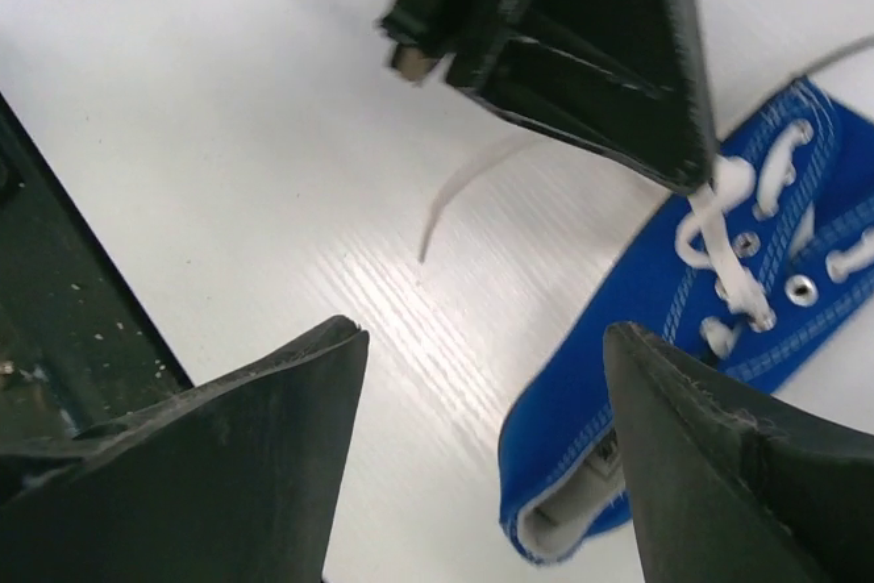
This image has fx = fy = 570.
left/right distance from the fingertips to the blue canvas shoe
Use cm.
Right by 10 cm
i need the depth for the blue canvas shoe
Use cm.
20 cm
